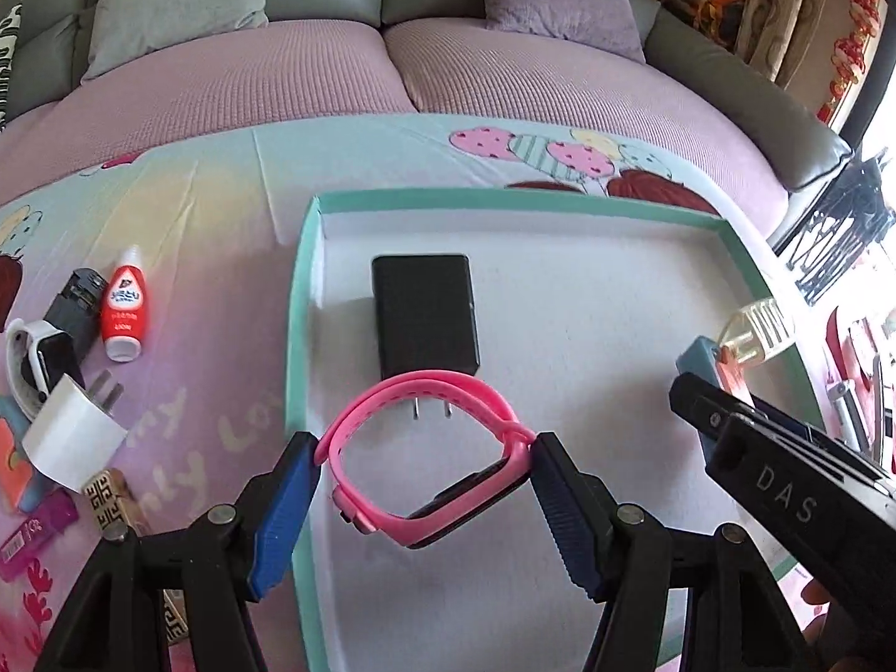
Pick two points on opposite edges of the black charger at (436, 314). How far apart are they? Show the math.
True size ~ 3.9 cm
Endpoints: (376, 319), (474, 311)
Size in pixels = sqrt((474 - 376)**2 + (319 - 311)**2) = 98 px
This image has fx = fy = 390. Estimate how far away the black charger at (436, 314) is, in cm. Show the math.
Depth = focal length * true size / size in pixels = 390 * 3.9 / 98 = 15.5 cm
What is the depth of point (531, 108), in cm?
36.6
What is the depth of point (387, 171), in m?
0.240
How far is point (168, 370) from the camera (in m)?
0.158
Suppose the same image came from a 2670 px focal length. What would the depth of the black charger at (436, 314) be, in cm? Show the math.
Depth = focal length * true size / size in pixels = 2670 * 3.9 / 98 = 106.3 cm
